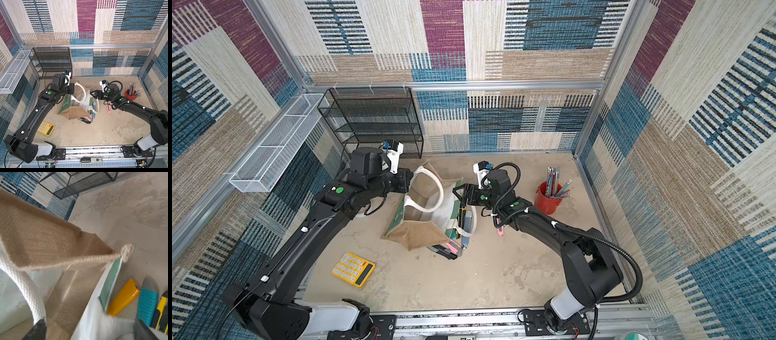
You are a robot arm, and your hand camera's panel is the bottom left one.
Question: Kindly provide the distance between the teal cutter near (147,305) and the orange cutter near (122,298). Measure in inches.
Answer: 2.2in.

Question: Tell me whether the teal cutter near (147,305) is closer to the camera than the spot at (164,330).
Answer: No.

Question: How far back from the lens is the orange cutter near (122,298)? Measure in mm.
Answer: 290mm.

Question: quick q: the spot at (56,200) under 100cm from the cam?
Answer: Yes.

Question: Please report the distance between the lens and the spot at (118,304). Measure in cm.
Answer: 29.3cm.

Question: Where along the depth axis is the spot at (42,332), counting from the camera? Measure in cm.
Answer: 9.1cm.

